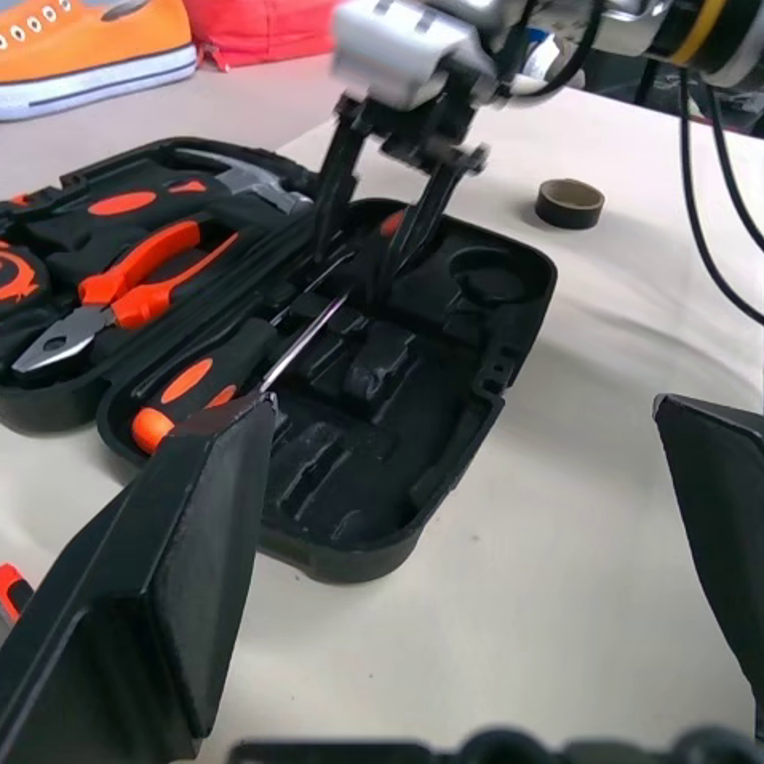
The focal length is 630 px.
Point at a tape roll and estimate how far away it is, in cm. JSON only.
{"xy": [568, 203], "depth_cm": 46.3}
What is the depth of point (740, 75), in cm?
28.0
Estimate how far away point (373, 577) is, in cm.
22.0
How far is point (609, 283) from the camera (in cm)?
39.3
